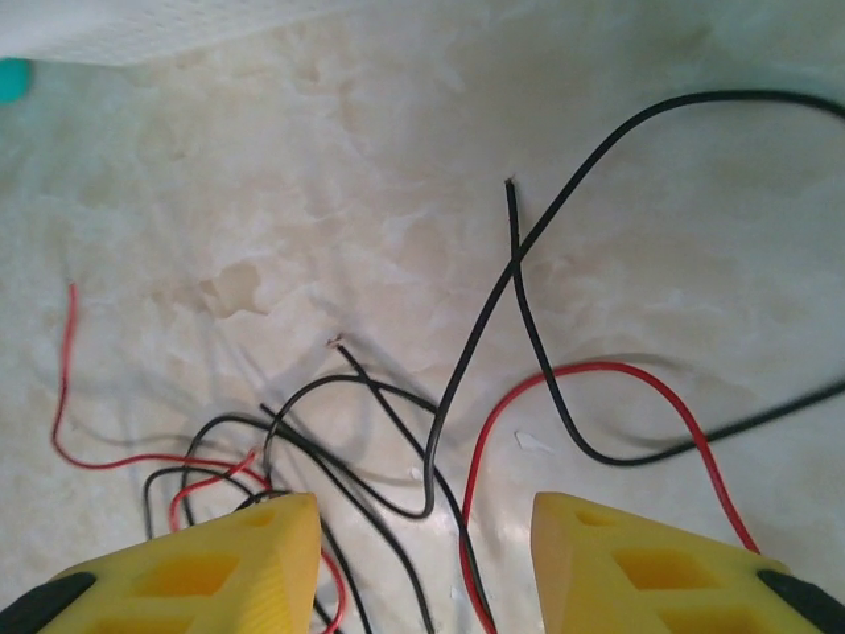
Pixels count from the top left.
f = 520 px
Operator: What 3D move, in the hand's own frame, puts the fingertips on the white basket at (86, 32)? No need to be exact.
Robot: 10 cm left, 8 cm up and 10 cm forward in the gripper frame.
